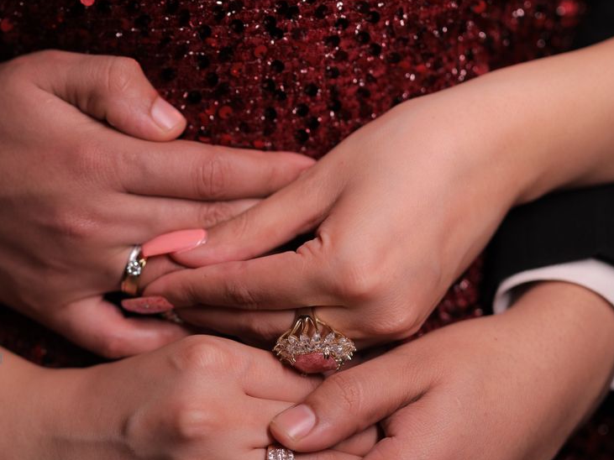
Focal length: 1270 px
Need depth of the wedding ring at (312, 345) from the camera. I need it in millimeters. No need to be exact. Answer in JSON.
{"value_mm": 438}
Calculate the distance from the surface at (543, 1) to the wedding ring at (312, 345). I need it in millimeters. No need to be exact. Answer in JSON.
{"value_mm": 176}
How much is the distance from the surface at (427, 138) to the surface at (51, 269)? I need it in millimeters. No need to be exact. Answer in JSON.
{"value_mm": 143}
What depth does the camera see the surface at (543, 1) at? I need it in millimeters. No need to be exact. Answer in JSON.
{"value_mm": 499}
